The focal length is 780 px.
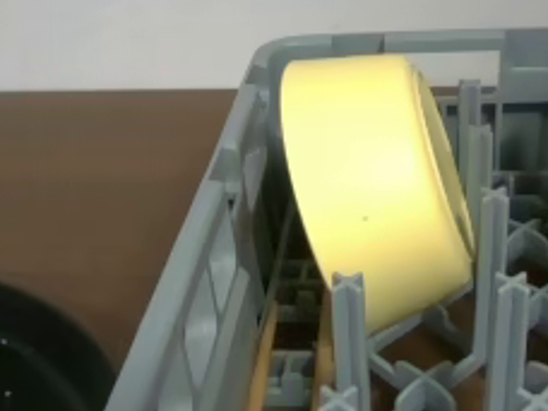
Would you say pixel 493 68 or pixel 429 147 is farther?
pixel 493 68

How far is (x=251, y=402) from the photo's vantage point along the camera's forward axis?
317mm

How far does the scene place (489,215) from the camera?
0.296 meters

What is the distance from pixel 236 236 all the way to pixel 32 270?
182 mm

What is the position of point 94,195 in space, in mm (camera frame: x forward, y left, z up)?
(519, 116, 7)

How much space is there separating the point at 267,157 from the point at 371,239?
128mm

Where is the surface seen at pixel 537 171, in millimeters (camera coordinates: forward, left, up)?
(449, -155, 20)

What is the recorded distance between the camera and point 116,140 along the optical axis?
1.924ft

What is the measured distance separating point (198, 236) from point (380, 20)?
37.5 centimetres

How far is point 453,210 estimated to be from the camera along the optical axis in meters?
0.293

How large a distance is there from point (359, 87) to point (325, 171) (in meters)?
0.038

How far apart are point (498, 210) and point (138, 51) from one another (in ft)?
1.401

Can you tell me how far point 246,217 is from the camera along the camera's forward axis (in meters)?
0.335

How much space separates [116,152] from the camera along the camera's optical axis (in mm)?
571

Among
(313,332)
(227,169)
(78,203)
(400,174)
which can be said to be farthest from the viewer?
(78,203)

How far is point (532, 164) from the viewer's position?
45.4 cm

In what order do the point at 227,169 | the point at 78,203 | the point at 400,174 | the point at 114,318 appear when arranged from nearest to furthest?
1. the point at 400,174
2. the point at 227,169
3. the point at 114,318
4. the point at 78,203

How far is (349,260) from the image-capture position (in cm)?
28.3

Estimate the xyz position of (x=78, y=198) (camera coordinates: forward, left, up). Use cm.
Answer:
(51.8, 12.7, 0.5)

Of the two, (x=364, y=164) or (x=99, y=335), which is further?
(x=99, y=335)

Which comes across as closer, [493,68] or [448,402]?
[448,402]

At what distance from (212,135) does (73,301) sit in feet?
0.647

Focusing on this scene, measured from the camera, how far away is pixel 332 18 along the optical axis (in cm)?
60.6
